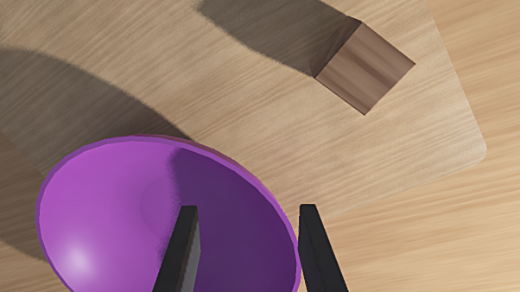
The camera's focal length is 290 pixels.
Input: For the cube, give the up-or-down offset from the gripper's boresight in the wrist image.
(A) down by 5.9 centimetres
(B) up by 5.9 centimetres
Output: (B) up by 5.9 centimetres
Input: For the spot at pixel column 135, row 59, give the up-or-down offset from the gripper's boresight in the wrist image.
(A) down by 5.5 centimetres
(B) up by 5.5 centimetres
Output: (B) up by 5.5 centimetres
Input: Give the lateral move that would center the gripper on the bowl at column 133, row 219.
(A) right by 8.8 centimetres
(B) left by 8.8 centimetres
Output: (B) left by 8.8 centimetres
Input: Say the depth of the bowl at column 133, row 219.
(A) 22.9 centimetres
(B) 15.8 centimetres
Output: (A) 22.9 centimetres
Input: The cube — left of the gripper or not?
(A) Yes
(B) No
Output: (B) No
